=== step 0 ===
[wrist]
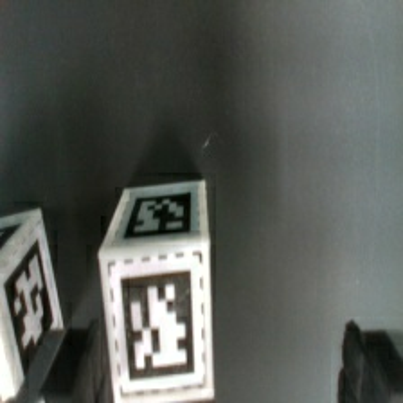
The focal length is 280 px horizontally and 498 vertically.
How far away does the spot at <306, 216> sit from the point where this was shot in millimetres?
112
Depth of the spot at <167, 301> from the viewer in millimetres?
83
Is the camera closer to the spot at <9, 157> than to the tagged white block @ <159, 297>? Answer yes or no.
no
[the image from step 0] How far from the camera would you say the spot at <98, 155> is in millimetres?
104
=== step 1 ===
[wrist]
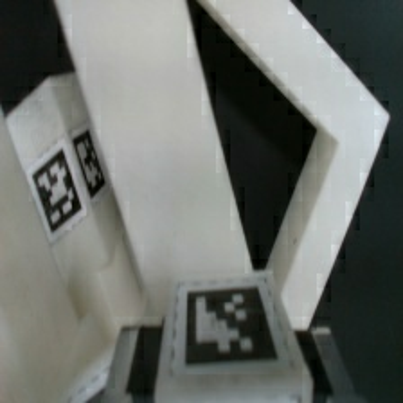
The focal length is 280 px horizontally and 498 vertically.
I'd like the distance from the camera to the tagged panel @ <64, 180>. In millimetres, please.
131
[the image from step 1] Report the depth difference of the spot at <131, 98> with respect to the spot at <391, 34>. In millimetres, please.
-85
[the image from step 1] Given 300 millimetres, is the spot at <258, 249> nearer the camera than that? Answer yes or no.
yes
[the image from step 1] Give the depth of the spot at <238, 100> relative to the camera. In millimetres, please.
175
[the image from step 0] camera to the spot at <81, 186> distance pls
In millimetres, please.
106
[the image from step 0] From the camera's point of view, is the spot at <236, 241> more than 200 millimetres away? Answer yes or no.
no
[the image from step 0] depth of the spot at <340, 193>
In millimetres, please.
111
